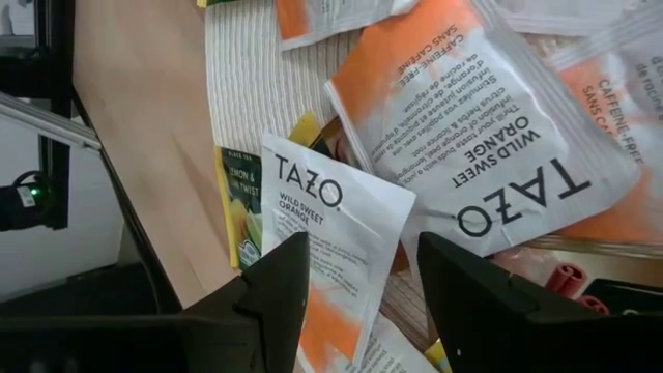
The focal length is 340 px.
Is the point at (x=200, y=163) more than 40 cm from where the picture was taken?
No

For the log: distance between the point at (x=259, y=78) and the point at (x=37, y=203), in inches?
21.4

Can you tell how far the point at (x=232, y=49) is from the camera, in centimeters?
17.9

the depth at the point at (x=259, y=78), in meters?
0.168

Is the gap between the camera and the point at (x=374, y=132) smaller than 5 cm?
No

